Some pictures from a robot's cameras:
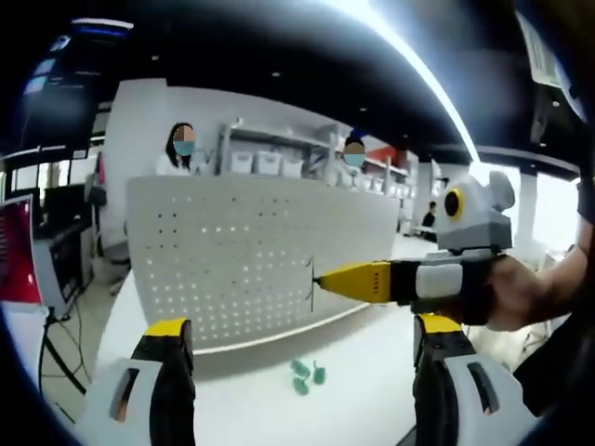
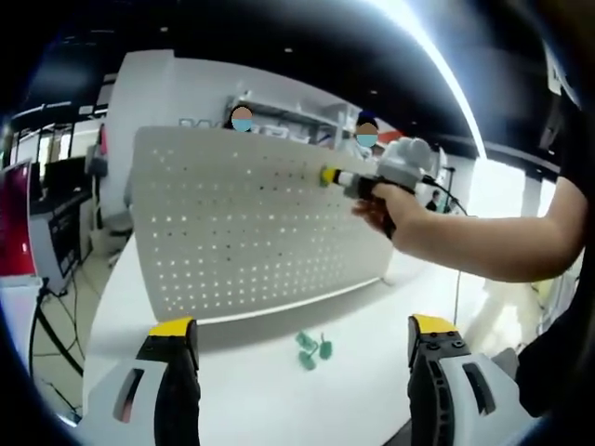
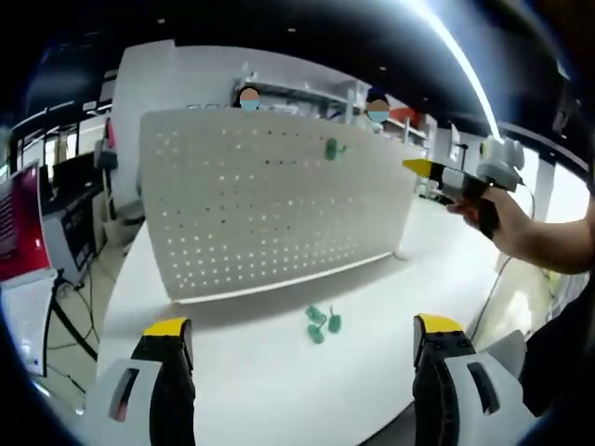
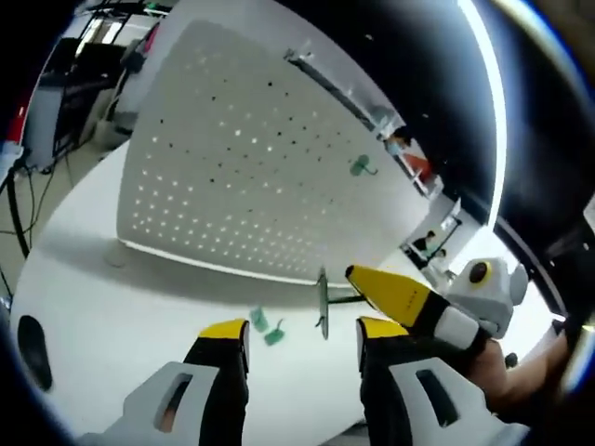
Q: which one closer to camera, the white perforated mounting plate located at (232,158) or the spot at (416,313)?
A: the spot at (416,313)
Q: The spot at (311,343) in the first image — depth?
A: approximately 42.7 cm
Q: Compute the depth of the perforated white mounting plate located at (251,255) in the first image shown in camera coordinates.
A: approximately 35.7 cm
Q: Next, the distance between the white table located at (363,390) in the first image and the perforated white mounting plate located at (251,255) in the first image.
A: approximately 35.4 cm
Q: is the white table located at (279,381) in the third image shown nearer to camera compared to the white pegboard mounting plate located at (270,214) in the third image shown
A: yes
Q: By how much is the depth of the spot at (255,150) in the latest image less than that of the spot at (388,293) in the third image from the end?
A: 31.6 cm
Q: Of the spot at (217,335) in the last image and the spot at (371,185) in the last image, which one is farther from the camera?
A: the spot at (371,185) in the last image
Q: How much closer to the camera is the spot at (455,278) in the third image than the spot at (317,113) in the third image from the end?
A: 239.9 cm
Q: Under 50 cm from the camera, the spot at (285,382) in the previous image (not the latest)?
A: yes
